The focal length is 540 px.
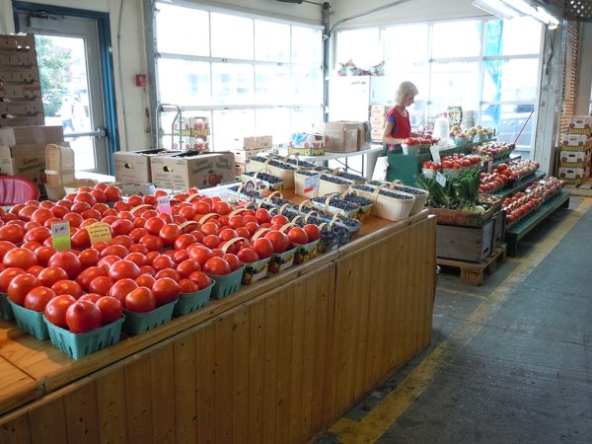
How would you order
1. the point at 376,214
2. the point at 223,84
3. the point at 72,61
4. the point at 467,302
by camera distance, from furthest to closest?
the point at 223,84 → the point at 72,61 → the point at 467,302 → the point at 376,214

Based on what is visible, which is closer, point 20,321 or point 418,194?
point 20,321

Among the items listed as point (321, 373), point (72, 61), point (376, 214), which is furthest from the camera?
point (72, 61)

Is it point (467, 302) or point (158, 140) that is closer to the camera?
point (467, 302)

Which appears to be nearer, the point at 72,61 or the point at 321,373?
the point at 321,373

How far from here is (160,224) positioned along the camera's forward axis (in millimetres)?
2308

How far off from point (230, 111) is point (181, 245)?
7.32 m

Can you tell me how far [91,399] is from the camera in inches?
58.5

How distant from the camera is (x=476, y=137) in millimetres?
7599

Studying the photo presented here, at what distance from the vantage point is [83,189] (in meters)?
2.87

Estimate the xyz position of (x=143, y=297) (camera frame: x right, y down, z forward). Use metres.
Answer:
(-0.46, 0.23, 1.61)

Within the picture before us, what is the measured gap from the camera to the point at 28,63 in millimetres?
4829

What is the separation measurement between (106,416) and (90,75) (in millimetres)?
5974

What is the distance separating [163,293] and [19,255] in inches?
22.5

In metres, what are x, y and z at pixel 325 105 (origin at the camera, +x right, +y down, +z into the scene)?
(0.61, -2.44, 11.21)

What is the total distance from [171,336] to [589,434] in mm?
2212

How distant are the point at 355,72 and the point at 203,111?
10.0ft

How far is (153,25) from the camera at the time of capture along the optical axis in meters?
7.13

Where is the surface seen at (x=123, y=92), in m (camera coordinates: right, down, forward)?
(-2.20, -1.66, 6.84)

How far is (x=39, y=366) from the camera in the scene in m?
1.44

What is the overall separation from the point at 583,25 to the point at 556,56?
2206 millimetres

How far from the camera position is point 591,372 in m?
3.29

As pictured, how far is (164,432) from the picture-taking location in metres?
1.74
